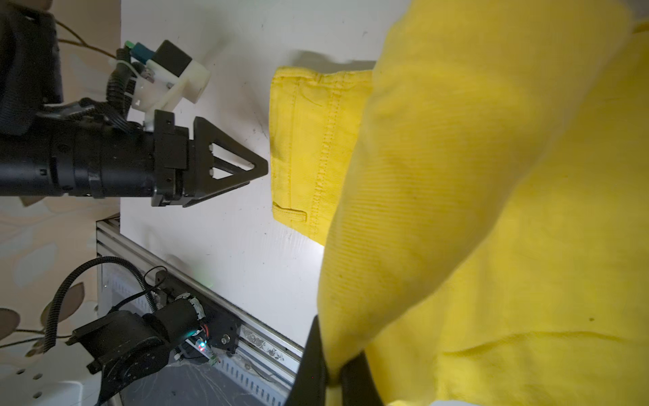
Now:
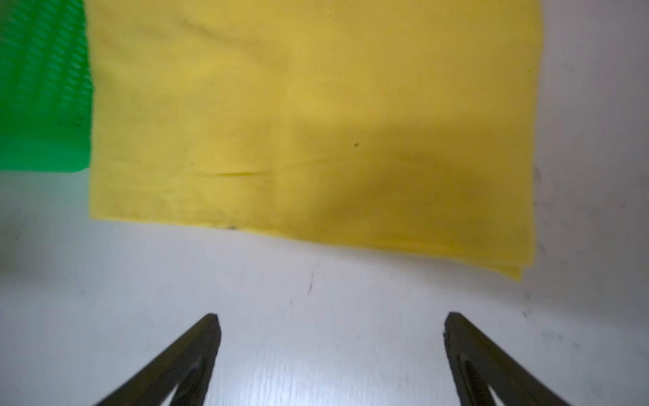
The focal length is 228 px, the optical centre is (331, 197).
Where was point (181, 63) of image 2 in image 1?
out of view
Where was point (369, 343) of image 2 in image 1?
out of view
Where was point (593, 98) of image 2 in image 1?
out of view
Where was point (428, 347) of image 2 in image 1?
out of view
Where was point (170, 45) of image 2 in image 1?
out of view
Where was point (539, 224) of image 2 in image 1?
out of view
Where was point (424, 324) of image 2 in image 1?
out of view
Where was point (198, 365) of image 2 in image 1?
on the gripper
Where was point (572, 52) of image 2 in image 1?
out of view
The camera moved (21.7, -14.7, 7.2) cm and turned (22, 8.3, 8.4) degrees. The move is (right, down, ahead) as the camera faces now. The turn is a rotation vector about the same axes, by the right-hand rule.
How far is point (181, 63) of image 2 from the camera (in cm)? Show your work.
Same point in image 1: out of view, so can't triangulate
Depth ≈ 18.0 cm
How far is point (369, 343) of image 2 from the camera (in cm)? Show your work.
Same point in image 1: out of view, so can't triangulate
Depth ≈ 14.8 cm
